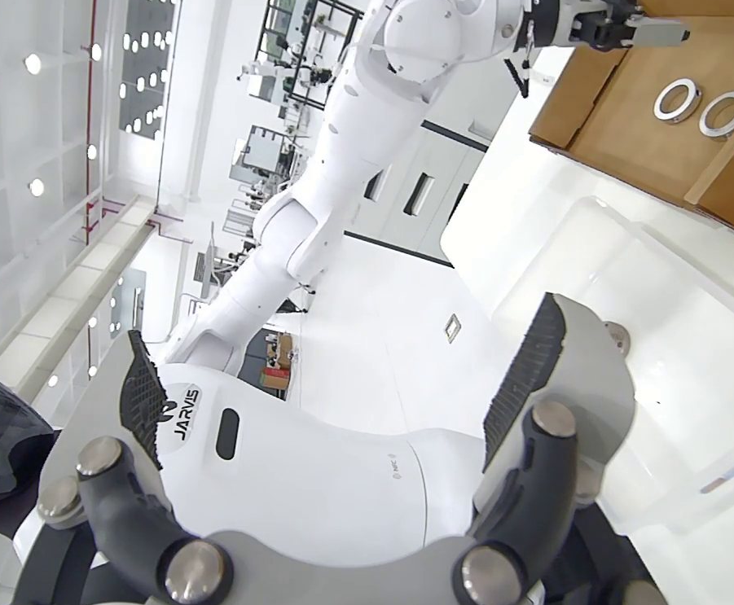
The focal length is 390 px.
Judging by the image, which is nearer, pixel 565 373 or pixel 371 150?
pixel 565 373

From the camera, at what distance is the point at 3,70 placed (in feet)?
11.531

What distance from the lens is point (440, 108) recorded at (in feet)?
3.250

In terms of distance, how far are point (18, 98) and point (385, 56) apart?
17.502ft

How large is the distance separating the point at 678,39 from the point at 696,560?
1.637 feet

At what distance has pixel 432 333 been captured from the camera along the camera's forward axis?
251.7 cm

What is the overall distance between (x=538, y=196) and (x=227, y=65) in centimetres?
538.4

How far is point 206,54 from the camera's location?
474.4cm

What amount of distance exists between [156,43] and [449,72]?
5937mm

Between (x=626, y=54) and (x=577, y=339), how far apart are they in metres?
0.686

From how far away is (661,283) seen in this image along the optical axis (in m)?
0.439

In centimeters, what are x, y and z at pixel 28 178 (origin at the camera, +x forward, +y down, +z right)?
(422.0, -142.3, -391.2)

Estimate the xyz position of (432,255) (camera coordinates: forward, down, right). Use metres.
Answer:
(1.185, -0.137, 0.180)

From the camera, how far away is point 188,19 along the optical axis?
14.948ft

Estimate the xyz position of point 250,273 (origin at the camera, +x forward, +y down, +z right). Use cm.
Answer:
(54.0, -3.9, -16.9)

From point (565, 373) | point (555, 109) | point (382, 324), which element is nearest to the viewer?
point (565, 373)

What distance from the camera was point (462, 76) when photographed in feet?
3.179

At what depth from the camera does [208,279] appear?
563.0 centimetres

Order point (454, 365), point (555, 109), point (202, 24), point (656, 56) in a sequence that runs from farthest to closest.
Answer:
point (202, 24) > point (454, 365) > point (555, 109) > point (656, 56)

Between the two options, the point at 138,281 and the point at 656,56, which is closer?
the point at 656,56

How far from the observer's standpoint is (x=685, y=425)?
1.242 feet

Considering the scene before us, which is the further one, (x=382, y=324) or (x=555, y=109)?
(x=382, y=324)

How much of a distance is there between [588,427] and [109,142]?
21.999ft
